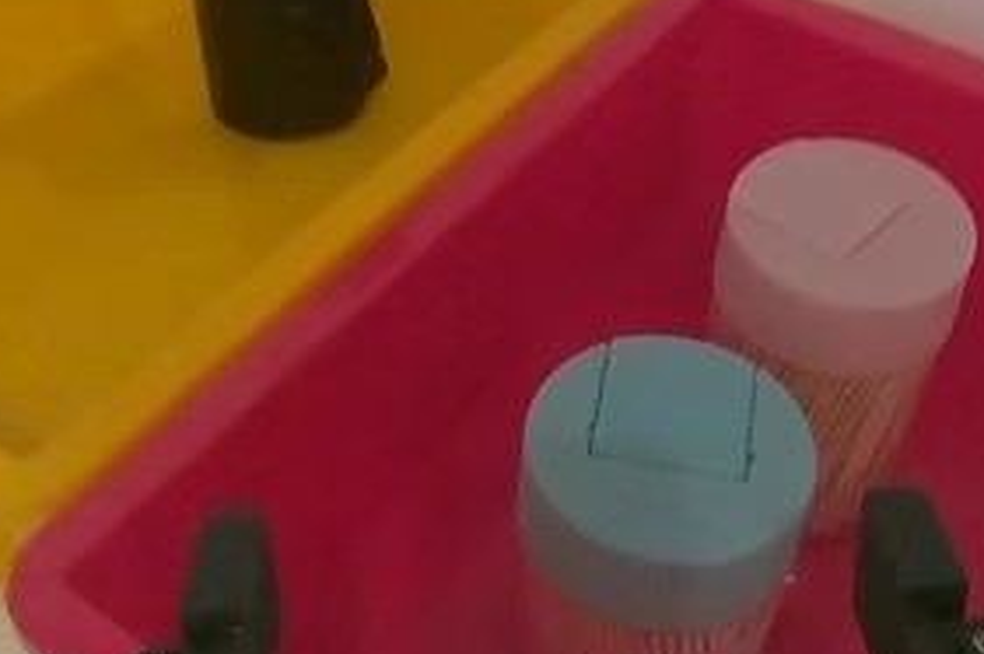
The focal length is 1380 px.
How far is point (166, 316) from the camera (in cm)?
36.5
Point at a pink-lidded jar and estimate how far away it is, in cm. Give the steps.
Position in the image: (849, 243)
Edge pixels: (714, 295), (927, 366)
Span in the image = √((927 − 714)² + (366 − 295)²) = 225 px
True span ≈ 4.4 cm
Depth = focal length × true span / span in the image = 1380 × 4.4 / 225 = 27.0 cm
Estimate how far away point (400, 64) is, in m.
0.432
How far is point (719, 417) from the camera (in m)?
0.235
